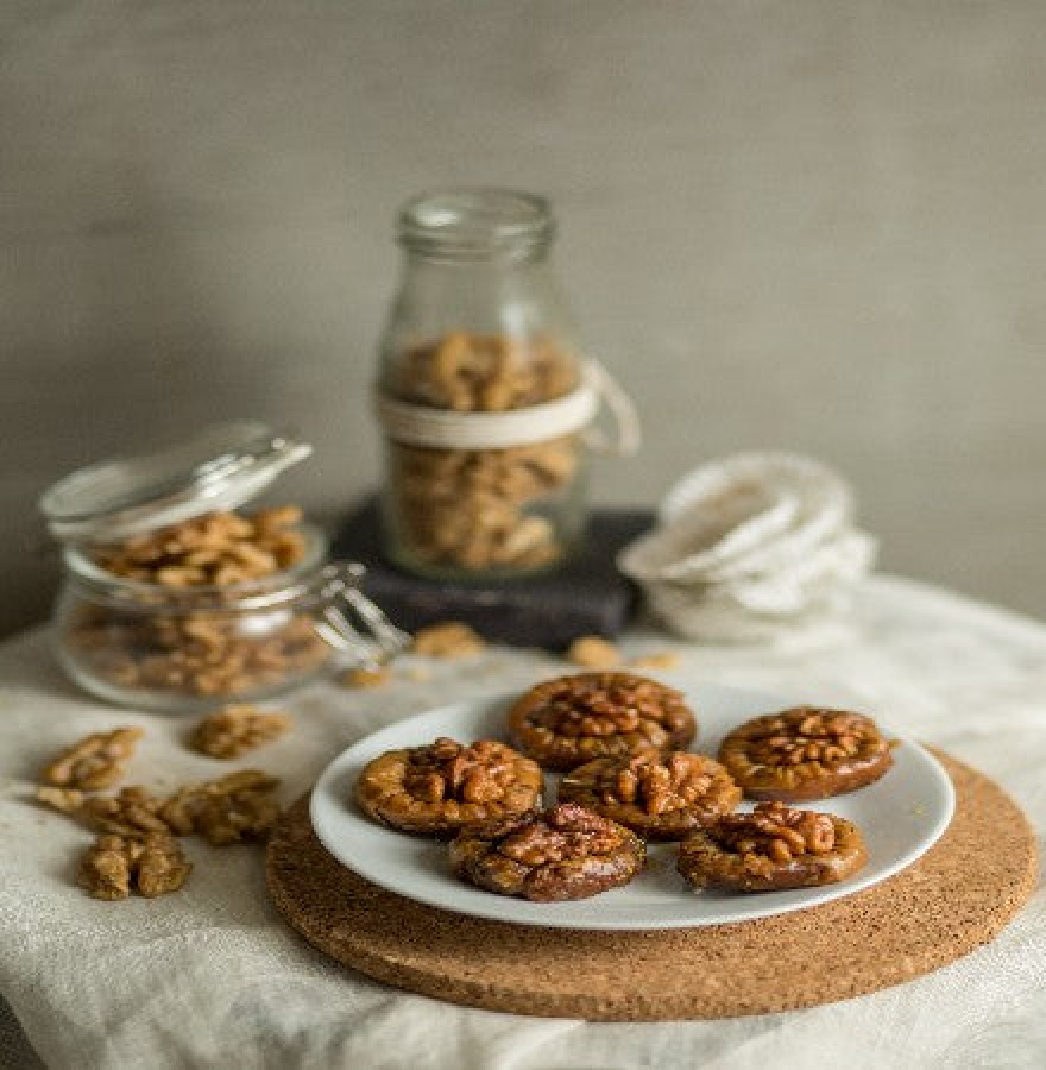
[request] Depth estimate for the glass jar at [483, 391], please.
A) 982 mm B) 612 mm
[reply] A
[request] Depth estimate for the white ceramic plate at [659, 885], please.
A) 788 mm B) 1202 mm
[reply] A
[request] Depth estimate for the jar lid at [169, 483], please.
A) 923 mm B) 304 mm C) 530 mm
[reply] A
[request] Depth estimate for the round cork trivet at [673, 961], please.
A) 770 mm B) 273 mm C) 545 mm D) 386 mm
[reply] A
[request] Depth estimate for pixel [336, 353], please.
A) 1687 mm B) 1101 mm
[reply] B
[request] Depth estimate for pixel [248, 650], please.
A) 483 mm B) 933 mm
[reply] B
